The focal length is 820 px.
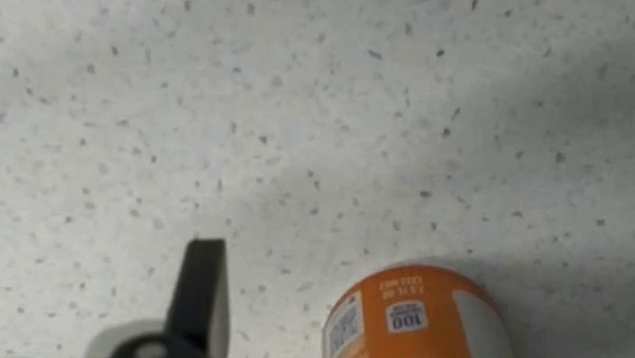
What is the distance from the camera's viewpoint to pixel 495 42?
0.220 meters

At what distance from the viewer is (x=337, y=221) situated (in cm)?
24.3

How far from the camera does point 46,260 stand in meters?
0.247

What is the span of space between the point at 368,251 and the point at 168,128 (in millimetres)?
70

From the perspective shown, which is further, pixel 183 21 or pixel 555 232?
pixel 555 232

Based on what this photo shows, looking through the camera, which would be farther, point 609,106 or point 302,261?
point 302,261

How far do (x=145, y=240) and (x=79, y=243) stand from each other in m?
0.020

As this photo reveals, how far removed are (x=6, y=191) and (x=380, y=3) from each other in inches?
4.74

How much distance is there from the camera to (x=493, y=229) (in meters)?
0.245

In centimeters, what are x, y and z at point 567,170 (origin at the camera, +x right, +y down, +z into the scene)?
(7.1, -0.2, 23.6)

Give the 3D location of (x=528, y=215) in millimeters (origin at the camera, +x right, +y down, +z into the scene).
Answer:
(62, 11, 243)

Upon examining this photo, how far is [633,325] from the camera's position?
26.0 centimetres

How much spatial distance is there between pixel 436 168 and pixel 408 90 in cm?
2.5

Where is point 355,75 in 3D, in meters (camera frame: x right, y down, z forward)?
(0.010, -0.028, 0.223)

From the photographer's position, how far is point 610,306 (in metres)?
0.257

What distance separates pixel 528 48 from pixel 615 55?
23mm

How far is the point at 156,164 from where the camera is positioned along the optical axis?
0.768 ft

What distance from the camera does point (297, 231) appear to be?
24.4cm

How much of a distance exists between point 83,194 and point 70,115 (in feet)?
0.081

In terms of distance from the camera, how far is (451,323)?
0.726ft
